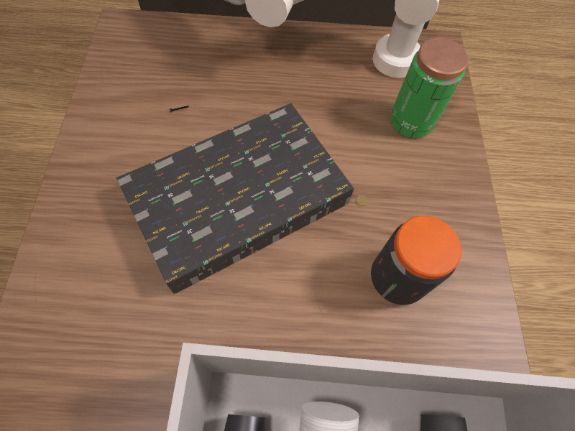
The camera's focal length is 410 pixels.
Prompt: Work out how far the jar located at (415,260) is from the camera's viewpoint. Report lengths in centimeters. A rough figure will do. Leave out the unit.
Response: 49

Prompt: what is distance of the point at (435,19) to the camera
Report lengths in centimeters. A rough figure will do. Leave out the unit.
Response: 206

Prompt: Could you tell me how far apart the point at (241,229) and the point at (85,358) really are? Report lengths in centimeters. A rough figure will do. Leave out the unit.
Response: 26

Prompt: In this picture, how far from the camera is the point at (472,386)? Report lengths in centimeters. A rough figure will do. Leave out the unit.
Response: 44

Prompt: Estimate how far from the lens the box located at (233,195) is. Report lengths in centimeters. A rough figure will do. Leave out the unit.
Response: 60

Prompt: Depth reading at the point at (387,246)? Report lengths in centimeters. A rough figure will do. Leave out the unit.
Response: 53

